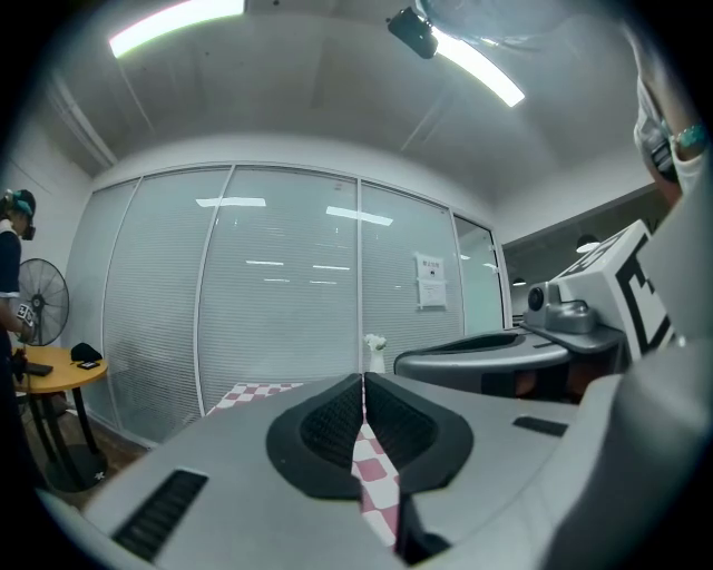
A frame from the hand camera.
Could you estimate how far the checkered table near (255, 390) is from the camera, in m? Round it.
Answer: 0.77 meters
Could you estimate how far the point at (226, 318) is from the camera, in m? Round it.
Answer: 0.89 meters
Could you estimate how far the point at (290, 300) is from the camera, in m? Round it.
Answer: 1.04 meters
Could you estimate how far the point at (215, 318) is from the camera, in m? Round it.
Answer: 0.86 meters
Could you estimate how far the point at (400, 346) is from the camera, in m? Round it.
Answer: 1.23 meters
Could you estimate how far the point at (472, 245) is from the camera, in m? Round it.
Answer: 1.79 meters
